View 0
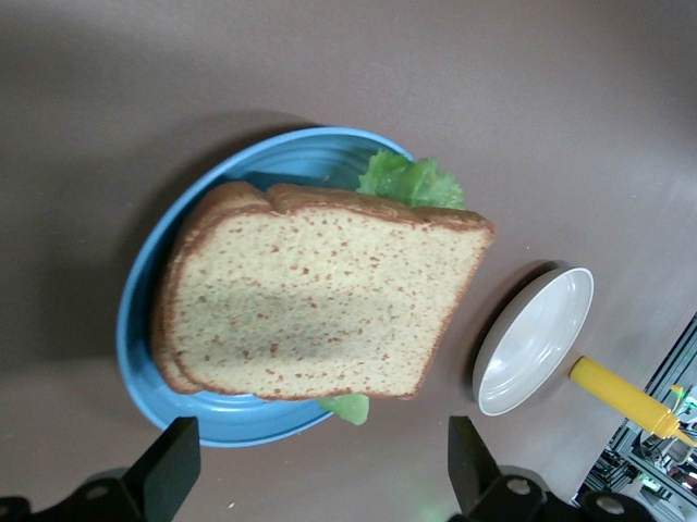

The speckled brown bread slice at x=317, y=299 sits 200 millimetres from the camera.
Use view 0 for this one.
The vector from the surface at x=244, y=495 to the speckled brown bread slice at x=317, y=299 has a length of 222 millimetres.
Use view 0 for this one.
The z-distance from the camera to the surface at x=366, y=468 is 430 millimetres.
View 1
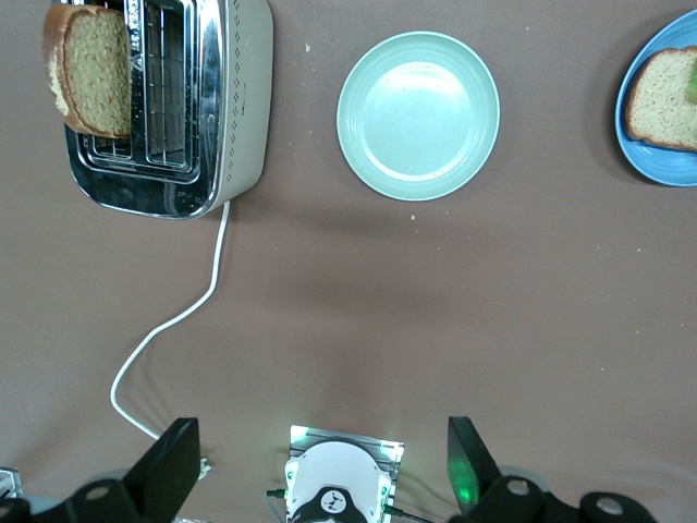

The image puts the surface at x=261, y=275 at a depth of 630 millimetres.
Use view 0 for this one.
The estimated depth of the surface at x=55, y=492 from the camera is 229 millimetres.
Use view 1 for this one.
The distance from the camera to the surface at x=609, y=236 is 571 millimetres.
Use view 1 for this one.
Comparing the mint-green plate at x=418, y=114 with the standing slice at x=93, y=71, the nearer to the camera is the standing slice.
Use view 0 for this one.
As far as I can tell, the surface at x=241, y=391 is 216 millimetres from the camera.
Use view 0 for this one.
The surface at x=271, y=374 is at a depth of 215 millimetres.
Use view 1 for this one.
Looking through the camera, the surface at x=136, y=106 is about 383 millimetres away.
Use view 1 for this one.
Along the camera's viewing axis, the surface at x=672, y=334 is 612 millimetres out.
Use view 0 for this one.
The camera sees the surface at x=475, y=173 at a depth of 316 millimetres.
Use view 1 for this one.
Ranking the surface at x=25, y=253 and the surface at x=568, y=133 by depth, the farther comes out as the surface at x=25, y=253.
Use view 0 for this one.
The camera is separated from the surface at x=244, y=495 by 331 millimetres.
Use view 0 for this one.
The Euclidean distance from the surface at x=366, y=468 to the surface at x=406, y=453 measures 62 millimetres.
